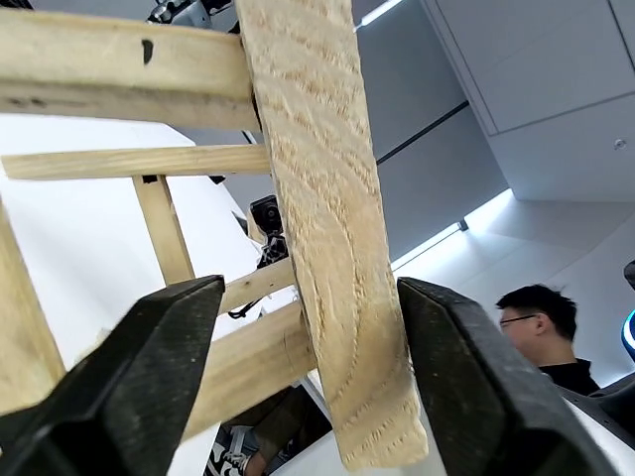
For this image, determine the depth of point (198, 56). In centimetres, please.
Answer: Depth: 8.8 cm.
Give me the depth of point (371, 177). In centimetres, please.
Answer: It's roughly 8.9 cm from the lens.
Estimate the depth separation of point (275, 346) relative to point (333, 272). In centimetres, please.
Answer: Approximately 3.4 cm.
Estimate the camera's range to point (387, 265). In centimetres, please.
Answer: 8.9 cm from the camera.
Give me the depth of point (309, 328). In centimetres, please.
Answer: Around 9.0 cm.
